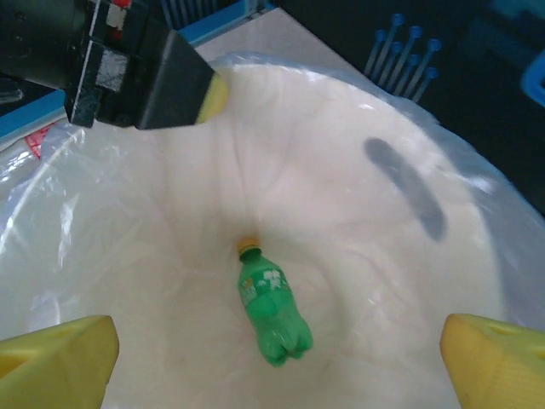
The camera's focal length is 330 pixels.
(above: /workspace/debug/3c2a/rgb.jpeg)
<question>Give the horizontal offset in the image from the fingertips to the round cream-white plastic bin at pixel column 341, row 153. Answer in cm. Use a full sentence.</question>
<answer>Seen from the wrist camera, the round cream-white plastic bin at pixel column 341, row 153 is offset from the fingertips by 5.3 cm to the right.</answer>
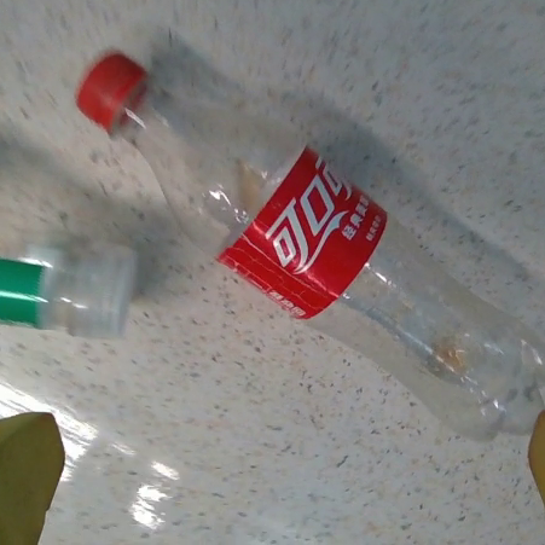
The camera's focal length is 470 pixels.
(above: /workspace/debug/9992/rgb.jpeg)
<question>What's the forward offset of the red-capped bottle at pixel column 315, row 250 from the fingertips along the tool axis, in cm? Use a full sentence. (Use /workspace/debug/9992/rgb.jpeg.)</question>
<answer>The forward distance from the fingertips along the tool axis to the red-capped bottle at pixel column 315, row 250 is 9.6 cm.</answer>
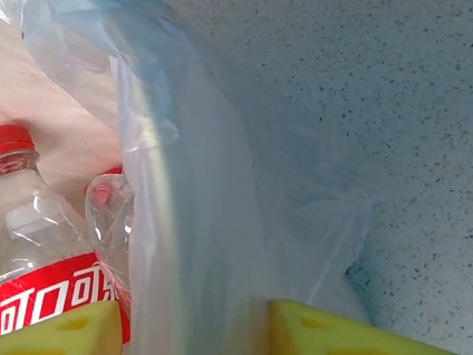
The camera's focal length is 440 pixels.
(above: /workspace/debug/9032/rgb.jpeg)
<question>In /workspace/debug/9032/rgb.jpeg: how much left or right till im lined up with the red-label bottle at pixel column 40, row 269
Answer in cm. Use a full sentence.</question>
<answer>The horizontal offset in the image from the tool tip to the red-label bottle at pixel column 40, row 269 is 7.0 cm to the left.</answer>
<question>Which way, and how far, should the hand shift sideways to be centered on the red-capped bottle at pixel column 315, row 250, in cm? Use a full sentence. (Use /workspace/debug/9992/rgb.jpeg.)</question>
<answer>The TCP must translate sideways to align with the red-capped bottle at pixel column 315, row 250, by 0.9 cm to the right.</answer>
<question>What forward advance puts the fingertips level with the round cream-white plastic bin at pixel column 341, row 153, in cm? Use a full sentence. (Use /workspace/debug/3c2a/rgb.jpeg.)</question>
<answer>The round cream-white plastic bin at pixel column 341, row 153 lies ahead of the gripper tips, along the gripper axis, by 19.6 cm.</answer>
